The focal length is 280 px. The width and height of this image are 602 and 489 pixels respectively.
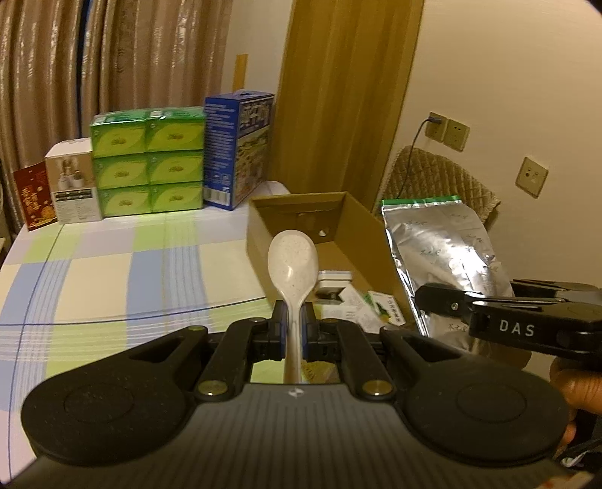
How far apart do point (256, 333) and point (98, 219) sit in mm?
668

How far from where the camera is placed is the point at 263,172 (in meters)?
0.858

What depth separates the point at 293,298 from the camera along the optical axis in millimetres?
154

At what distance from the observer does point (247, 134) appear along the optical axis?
648 mm

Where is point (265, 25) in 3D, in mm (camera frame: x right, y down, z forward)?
(-108, -733, 750)

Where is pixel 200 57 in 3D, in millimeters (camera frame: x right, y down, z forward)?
(-513, -977, 1210)

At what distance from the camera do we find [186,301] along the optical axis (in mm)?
447

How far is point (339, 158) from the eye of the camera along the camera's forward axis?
957mm

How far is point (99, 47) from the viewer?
0.883 metres

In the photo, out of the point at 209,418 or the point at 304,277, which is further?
the point at 304,277

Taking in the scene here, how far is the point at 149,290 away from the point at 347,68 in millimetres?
821

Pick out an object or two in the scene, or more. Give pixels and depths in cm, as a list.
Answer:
- spoon [292,263]: 17.0 cm

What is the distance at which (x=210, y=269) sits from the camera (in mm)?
520

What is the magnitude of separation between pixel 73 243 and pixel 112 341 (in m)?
0.297

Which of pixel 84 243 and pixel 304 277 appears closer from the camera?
pixel 304 277

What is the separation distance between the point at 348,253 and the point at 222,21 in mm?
1419

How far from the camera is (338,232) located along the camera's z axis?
0.636 metres

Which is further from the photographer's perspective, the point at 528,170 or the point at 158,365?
the point at 528,170
